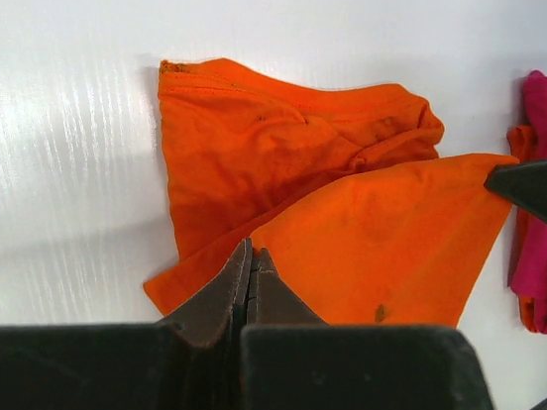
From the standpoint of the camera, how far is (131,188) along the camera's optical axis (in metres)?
0.213

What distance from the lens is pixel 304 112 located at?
24.9 cm

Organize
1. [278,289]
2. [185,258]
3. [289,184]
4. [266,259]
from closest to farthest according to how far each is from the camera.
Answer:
[278,289] < [266,259] < [185,258] < [289,184]

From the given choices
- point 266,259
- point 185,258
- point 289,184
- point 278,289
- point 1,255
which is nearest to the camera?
point 278,289

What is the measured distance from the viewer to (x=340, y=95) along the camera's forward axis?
0.264m

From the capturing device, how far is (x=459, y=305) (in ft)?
0.870

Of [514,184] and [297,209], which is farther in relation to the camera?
[514,184]

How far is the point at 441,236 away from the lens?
244mm

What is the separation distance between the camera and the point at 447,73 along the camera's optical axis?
0.321 meters

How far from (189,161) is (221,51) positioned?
0.068 meters

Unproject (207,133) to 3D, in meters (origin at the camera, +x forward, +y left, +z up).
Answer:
(0.220, 0.037, 0.041)

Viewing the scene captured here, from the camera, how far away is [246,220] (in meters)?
0.237

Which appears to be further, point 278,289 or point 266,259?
point 266,259

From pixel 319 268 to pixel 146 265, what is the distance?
0.099 m

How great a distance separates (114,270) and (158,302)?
3.1cm

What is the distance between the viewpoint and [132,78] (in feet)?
0.677

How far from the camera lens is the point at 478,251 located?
25.2 centimetres

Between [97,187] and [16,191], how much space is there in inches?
1.45

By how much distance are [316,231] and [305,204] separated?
0.015 meters

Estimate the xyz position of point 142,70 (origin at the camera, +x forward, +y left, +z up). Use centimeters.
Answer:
(20.8, 7.1, 7.2)

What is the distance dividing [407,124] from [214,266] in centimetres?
17.6

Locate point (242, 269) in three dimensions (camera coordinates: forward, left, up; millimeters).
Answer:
(117, 9, -20)

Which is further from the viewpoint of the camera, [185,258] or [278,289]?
[185,258]
